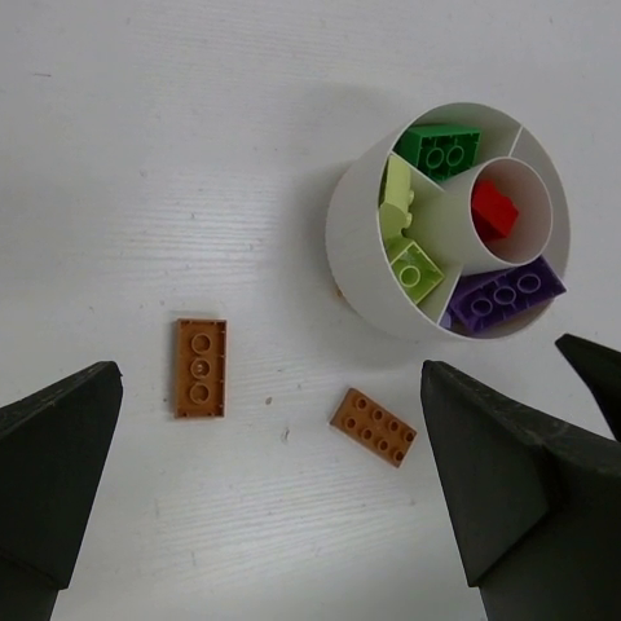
To reach the small orange-brown lego at pixel 362,419, the hand has to go right.
For the fingertips to be even with the small orange-brown lego at pixel 362,419, the arm must advance 9.2 centimetres.
